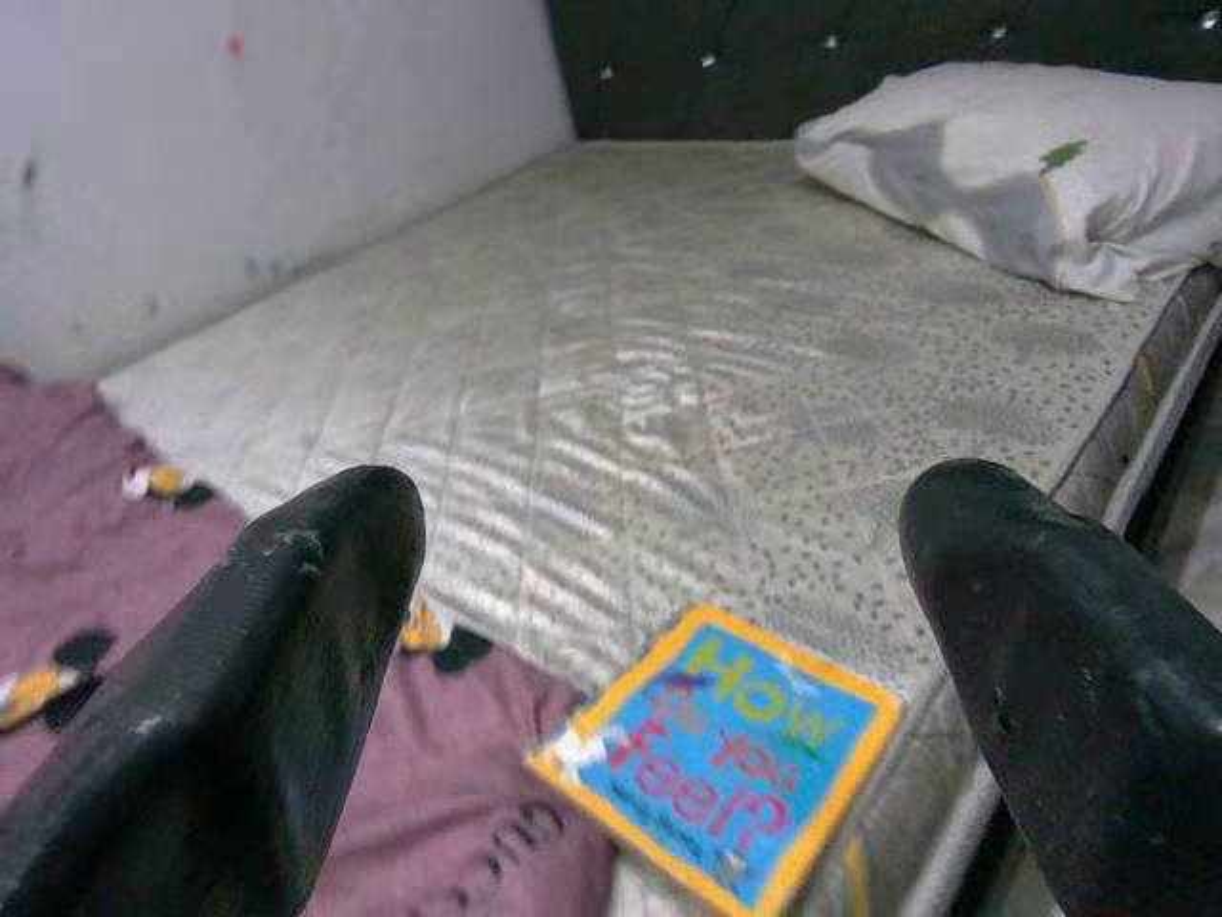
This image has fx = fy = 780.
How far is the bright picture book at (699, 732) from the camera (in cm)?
47.0
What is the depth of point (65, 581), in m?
0.752
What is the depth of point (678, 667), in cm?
52.4
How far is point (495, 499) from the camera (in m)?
0.752
